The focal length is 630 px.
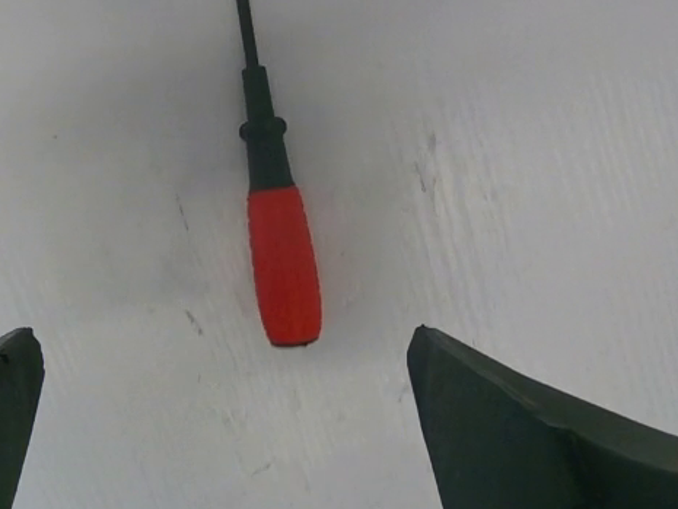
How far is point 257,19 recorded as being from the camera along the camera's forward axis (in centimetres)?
22.7

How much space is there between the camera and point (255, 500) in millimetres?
263

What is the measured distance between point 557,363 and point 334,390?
0.084 metres

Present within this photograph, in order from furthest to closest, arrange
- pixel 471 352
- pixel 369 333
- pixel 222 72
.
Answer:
pixel 369 333, pixel 222 72, pixel 471 352

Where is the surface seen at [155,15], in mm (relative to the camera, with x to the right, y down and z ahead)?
(-67, -88, 224)

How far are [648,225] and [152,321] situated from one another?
0.608 ft

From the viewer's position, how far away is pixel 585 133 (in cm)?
23.6

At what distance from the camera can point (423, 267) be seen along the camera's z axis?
243 mm

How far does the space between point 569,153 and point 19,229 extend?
208 millimetres

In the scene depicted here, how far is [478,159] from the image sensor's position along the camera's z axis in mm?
237

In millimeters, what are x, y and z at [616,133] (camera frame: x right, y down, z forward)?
(94, -42, 236)

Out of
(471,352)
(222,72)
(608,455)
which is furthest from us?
(222,72)

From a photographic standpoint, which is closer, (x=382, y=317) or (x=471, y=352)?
(x=471, y=352)

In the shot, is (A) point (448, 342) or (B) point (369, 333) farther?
(B) point (369, 333)

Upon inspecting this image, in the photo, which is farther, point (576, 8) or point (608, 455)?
point (576, 8)

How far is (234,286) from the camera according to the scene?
24.2 cm

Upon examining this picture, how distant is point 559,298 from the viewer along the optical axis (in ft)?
0.809

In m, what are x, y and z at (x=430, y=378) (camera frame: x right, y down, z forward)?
(0.019, 0.026, 0.138)

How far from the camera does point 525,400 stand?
0.331 ft

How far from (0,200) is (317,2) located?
0.143 metres

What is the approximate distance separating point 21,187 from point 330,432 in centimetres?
15.8

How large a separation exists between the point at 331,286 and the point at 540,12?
4.71 inches

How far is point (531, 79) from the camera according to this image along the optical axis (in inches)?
9.18
